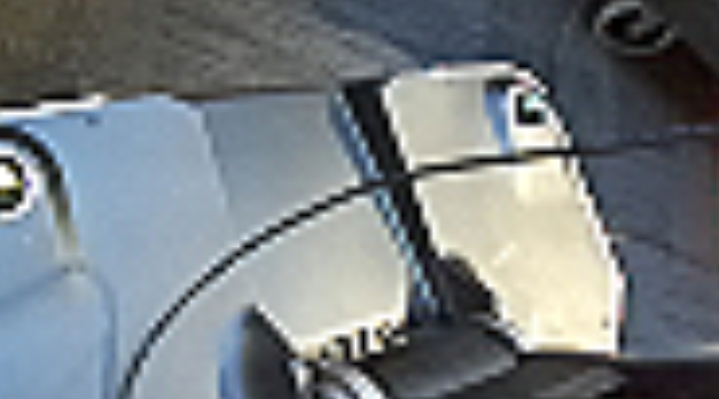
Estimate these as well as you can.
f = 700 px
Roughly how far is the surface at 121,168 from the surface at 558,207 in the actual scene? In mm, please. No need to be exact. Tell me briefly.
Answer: Looks like 466 millimeters.
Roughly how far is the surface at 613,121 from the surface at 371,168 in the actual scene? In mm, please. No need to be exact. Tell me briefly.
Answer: Looks like 820 millimeters.
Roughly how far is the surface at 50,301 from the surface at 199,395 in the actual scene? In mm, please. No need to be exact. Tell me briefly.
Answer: Looks like 128 millimeters.
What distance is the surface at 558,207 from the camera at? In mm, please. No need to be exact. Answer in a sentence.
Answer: That's 772 millimeters.
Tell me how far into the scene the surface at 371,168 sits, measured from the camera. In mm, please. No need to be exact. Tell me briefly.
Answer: 690 millimeters.
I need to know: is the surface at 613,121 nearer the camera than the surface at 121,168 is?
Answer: no
